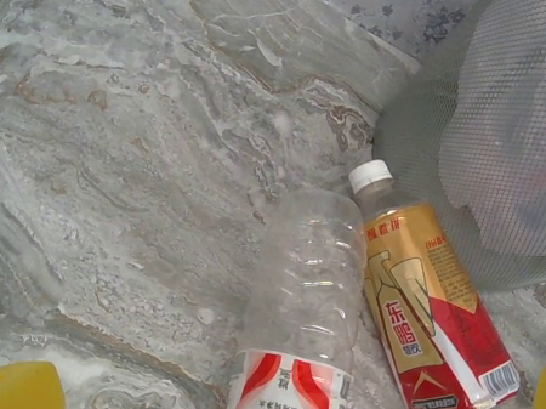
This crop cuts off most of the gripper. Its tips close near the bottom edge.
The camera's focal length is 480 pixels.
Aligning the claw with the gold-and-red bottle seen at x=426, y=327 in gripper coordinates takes 3.3 inches right and 4.9 inches down.
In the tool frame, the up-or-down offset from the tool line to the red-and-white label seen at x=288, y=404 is 4.6 inches down.
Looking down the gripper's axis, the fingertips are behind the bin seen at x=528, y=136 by 7.1 inches.
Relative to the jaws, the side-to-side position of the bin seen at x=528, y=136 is 4.9 inches right.
